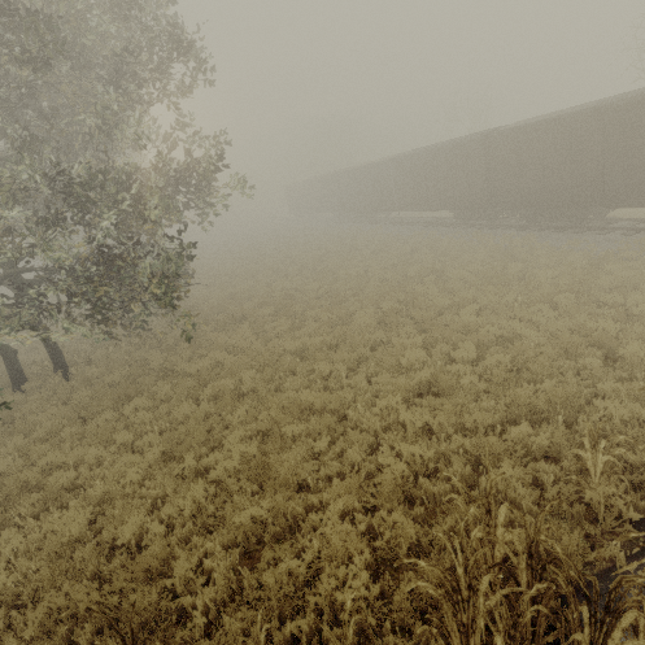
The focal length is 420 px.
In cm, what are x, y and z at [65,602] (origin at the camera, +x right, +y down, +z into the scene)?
(-325, 353, 527)

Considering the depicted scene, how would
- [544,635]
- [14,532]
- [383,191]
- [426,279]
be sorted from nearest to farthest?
[544,635] → [14,532] → [426,279] → [383,191]

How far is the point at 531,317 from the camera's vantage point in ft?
37.2

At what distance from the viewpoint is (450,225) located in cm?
2611

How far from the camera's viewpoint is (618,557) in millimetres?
5013

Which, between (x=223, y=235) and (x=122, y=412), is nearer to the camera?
(x=122, y=412)

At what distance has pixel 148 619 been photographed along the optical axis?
5.14 meters

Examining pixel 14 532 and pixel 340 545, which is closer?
pixel 340 545

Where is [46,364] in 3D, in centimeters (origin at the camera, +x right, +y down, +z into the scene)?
(-1042, 155, 1556)

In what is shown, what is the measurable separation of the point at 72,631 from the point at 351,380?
21.4ft

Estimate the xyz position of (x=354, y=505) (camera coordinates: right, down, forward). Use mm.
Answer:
(474, 2678, 6149)

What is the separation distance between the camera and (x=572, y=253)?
50.9ft

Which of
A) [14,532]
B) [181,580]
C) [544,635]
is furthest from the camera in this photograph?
[14,532]

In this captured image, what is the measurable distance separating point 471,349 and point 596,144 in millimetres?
11380

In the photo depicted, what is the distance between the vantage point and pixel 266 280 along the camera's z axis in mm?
22772

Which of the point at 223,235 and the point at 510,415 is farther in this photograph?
the point at 223,235

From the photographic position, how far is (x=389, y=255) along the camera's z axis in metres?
22.2

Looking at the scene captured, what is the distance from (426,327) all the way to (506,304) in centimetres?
290

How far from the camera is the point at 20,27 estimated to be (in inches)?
358

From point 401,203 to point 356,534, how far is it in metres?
26.5
